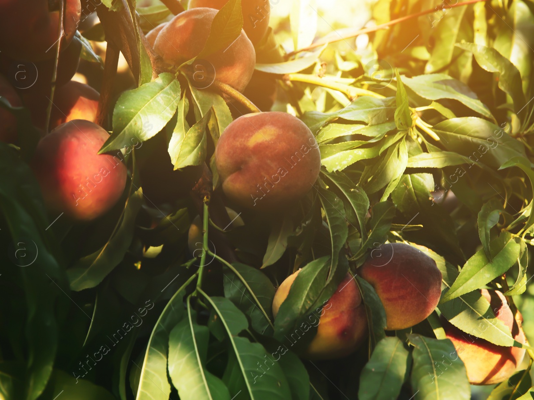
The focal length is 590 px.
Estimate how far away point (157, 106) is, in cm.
35.6
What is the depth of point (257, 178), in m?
0.36
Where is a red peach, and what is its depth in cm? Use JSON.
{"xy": [193, 42], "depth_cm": 39.8}
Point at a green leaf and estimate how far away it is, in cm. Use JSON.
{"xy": [110, 249], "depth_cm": 35.7}
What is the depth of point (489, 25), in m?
0.58
